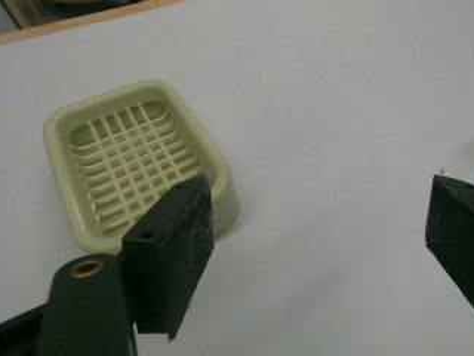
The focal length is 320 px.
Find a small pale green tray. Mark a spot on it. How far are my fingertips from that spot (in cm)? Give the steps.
Where the fingertips would meet: at (313, 199), depth ≈ 11.4 cm
Small pale green tray: at (129, 144), depth ≈ 21.1 cm
Ahead = object depth − fingertip depth = 21.1 − 11.4 = 9.7 cm
Right of the fingertips ≈ -11.3 cm
Down from the fingertips ≈ -3.0 cm
Distance = √(ahead² + right² + down²) = √(9.7² + (-11.3)² + (-3.0)²) = 15.2 cm
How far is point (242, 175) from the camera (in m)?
0.22
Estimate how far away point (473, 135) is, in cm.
24.5
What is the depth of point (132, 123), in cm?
22.5
